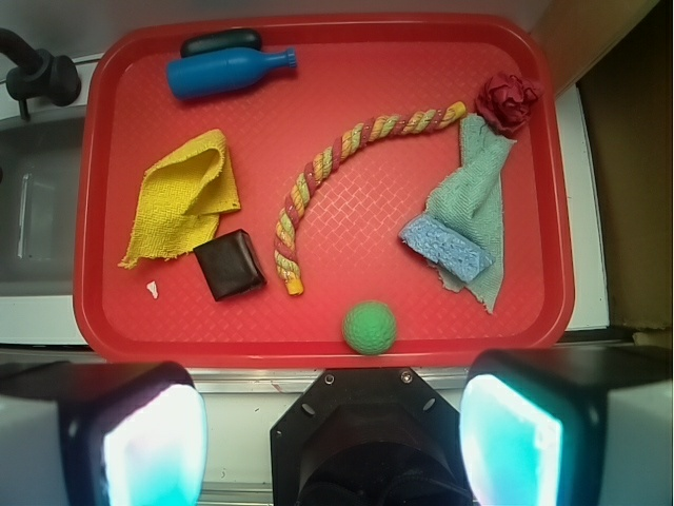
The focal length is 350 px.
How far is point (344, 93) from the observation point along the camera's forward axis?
0.301 m

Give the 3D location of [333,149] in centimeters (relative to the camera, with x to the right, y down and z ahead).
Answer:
(1.1, -9.0, 28.5)

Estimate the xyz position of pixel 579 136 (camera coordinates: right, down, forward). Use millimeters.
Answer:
(242, -113, 305)

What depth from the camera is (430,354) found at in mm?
268

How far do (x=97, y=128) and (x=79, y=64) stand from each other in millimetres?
91

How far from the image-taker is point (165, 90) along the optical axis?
30.5cm

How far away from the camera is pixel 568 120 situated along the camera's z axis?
1.006 ft

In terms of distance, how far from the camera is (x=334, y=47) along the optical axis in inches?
11.98

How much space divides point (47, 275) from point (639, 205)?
1.686 feet

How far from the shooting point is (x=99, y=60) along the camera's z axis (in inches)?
12.42

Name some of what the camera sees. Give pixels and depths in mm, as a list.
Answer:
- red plastic tray [106, 158]: 299 mm
- dimpled mint-green ball [369, 328]: 249 mm

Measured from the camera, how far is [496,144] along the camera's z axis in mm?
277

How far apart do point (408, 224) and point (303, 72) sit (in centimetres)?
16.3

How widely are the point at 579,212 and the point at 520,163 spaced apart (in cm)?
7.4

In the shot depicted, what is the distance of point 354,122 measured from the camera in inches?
11.75
